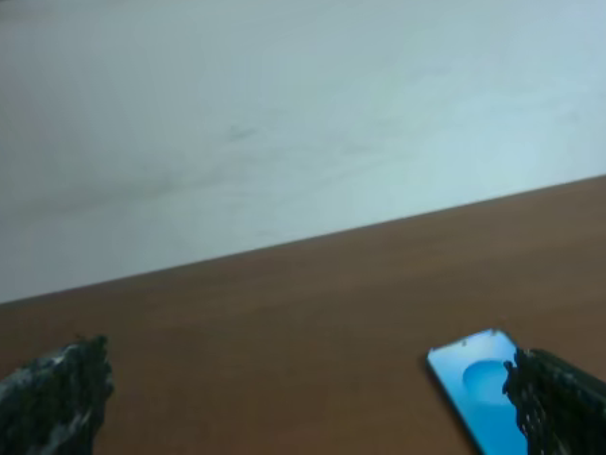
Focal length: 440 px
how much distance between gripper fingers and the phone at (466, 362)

31.1 cm

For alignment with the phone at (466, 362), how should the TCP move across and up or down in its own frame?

right 12.5 cm and down 20.1 cm

